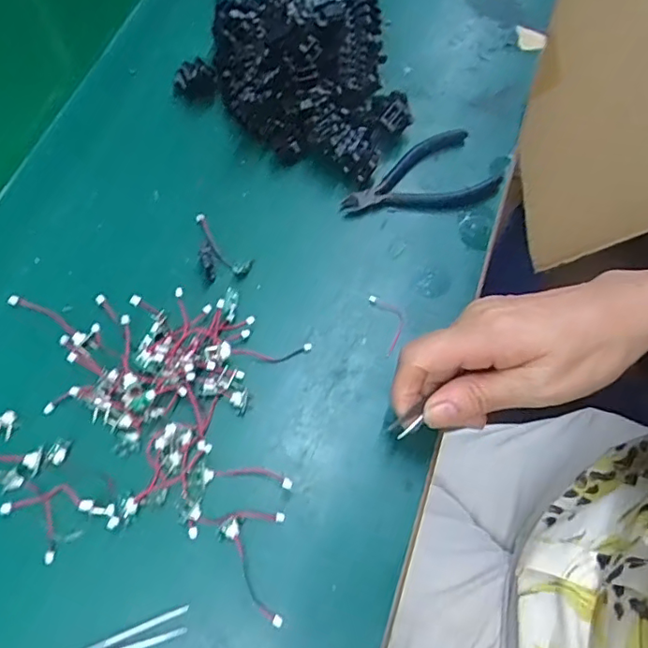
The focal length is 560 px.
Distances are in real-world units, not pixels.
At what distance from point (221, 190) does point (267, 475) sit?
0.699ft

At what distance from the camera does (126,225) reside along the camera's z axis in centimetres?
40.6

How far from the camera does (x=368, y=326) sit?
37.8cm

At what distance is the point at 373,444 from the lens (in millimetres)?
346

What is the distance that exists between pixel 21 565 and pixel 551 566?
331 millimetres

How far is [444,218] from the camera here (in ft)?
1.395

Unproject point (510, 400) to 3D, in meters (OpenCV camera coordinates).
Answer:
(0.097, 0.040, 0.293)

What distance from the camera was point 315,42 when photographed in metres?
0.439

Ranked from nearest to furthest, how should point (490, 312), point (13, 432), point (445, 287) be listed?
point (490, 312) → point (13, 432) → point (445, 287)

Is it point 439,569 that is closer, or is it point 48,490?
point 48,490

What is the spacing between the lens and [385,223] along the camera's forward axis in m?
0.416

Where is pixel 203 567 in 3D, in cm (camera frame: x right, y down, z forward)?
(-6.6, 13.3, 30.7)

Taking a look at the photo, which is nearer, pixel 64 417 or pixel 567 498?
pixel 64 417

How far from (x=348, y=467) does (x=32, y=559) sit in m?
0.183

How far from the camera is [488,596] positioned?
454mm

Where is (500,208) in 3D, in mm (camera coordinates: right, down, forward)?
(136, -89, 433)

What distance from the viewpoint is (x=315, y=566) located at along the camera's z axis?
1.032 feet

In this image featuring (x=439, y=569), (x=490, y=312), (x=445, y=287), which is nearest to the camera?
(x=490, y=312)

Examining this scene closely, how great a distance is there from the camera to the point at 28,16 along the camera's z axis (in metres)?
1.283

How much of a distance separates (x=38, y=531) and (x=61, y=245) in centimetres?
19.1

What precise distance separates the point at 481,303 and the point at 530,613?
233 millimetres

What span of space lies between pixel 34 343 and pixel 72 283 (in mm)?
48

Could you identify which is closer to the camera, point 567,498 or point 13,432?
point 13,432
